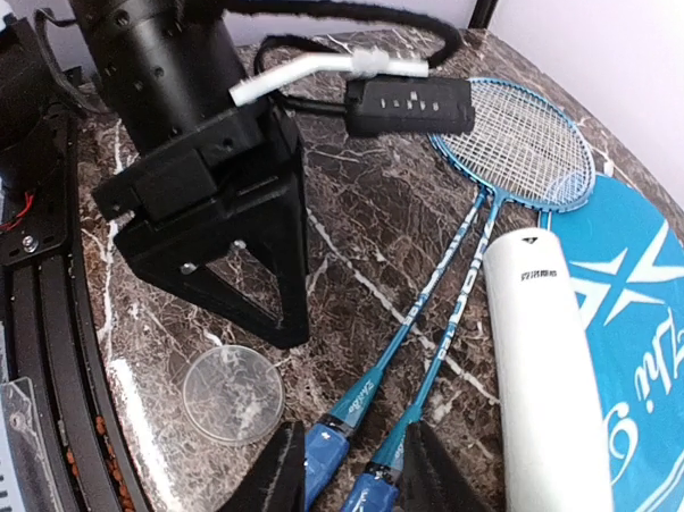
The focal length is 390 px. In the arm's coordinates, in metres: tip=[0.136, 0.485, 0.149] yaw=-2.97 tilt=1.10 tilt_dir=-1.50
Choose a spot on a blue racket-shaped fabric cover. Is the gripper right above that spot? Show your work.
Blue racket-shaped fabric cover: pixel (634, 284)
Going straight down, the gripper lands at: (312, 464)
Error right in the picture ≈ 0.303 m
Error up in the picture ≈ 0.137 m
Picture right, in the arm's axes = (cos(yaw), sin(yaw)) = (cos(-2.97), sin(-2.97)) = (-0.985, -0.171)
Picture up, in the arm's axes = (-sin(yaw), cos(yaw)) = (0.171, -0.985)
Move = error right * picture right + error up * picture up = 0.303 * (-0.985, -0.171) + 0.137 * (0.171, -0.985) = (-0.275, -0.187) m
Goal = tip + move = (0.136, 0.485) + (-0.275, -0.187) = (-0.139, 0.298) m
Distance to move = sqrt((-0.275)^2 + (-0.187)^2) = 0.333 m
Lined up (within 0.02 m)? 0.333 >= 0.02, so no
